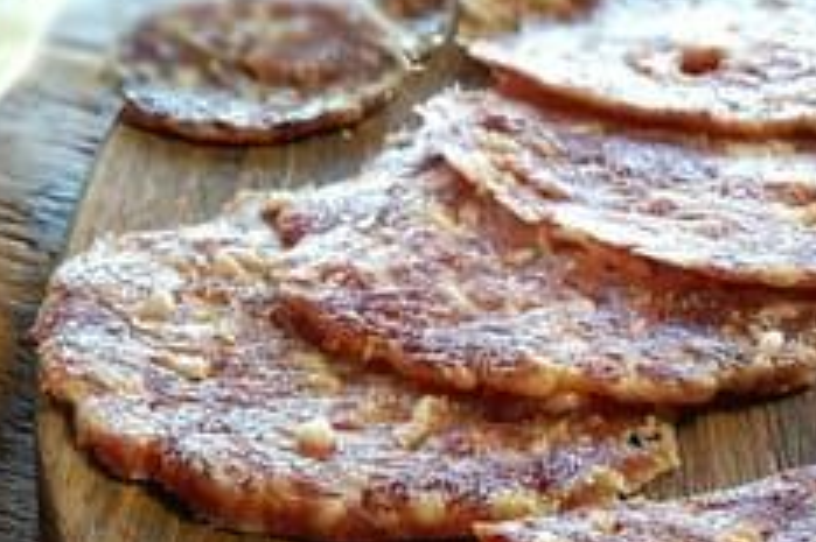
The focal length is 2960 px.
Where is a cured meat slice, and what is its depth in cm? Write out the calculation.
Position in the image: (295, 407)
Endpoints: (36, 323), (667, 470)
Apparent size = sqrt((667 - 36)^2 + (470 - 323)^2) = 648 px
Actual size: about 8.7 cm
Depth = focal length * actual size / apparent size = 2960 * 8.7 / 648 = 39.7 cm
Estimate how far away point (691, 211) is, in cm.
42.5
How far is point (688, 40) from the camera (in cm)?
46.4
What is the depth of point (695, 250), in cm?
41.6
